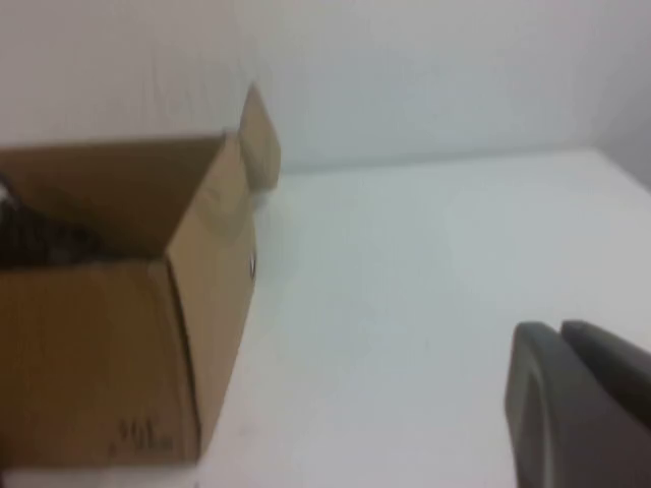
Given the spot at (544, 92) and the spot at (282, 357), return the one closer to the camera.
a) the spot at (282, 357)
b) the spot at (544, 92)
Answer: a
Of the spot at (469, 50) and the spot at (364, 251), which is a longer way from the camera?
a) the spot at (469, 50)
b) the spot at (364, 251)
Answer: a
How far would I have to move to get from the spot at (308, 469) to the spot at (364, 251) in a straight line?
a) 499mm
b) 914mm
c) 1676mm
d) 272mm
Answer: d
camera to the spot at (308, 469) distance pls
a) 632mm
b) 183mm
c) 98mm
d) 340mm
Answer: d
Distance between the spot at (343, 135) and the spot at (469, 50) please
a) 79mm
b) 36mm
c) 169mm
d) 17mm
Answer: c
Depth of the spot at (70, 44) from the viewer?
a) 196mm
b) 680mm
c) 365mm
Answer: b
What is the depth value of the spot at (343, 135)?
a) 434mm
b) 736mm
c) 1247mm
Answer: b
